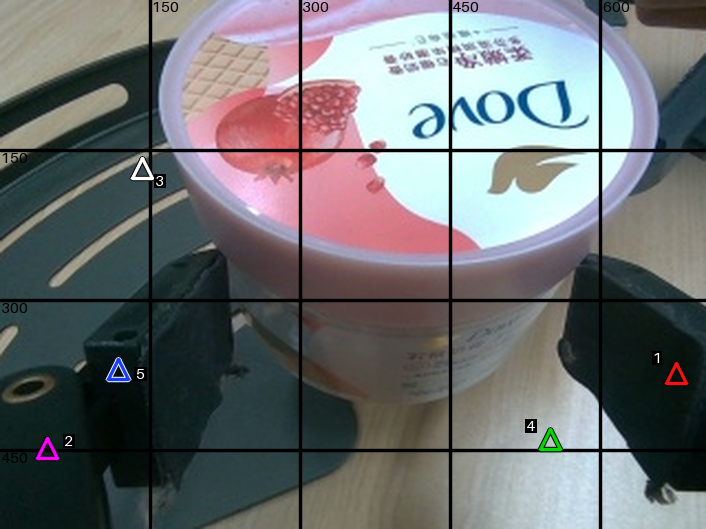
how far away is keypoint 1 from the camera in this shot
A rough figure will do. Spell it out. seven centimetres
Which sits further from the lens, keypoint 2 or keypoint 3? keypoint 3
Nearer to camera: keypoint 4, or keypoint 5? keypoint 5
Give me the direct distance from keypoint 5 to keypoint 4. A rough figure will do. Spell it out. fifteen centimetres
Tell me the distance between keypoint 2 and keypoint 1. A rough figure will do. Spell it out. eight centimetres
